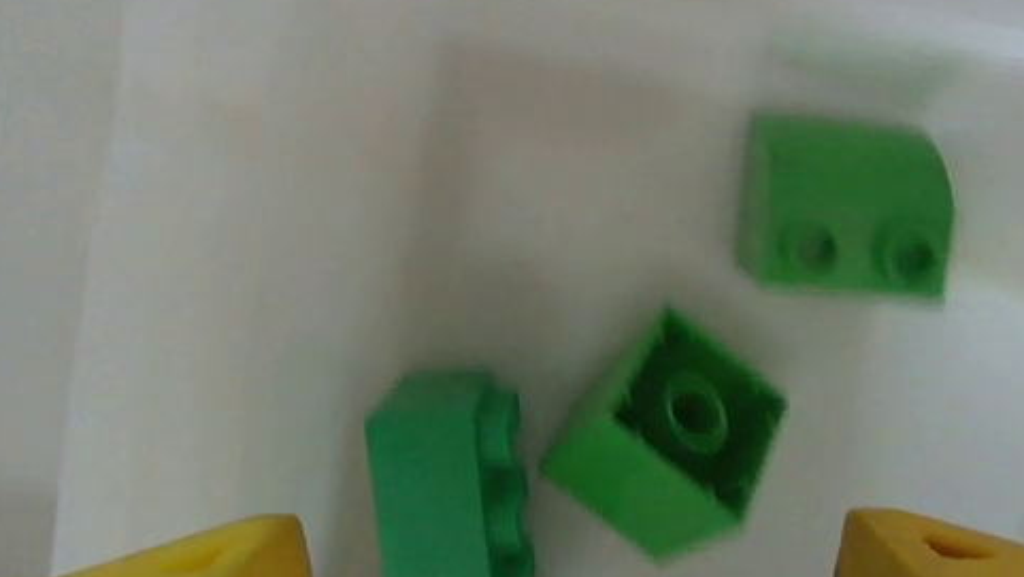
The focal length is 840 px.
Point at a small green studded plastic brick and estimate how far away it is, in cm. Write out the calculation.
Location: (448, 480)
Opposite edges: (383, 566), (531, 551)
Span in pixels = √((531 - 383)² + (566 - 551)²) = 149 px
Physical span ≈ 2.8 cm
Distance = focal length × physical span / span in pixels = 840 × 2.8 / 149 = 15.8 cm
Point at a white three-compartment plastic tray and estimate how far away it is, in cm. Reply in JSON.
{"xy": [282, 113], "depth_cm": 9.8}
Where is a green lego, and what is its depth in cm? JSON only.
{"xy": [850, 209], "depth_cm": 14.0}
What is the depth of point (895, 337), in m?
0.172
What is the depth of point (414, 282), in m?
0.175
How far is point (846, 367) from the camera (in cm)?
17.2
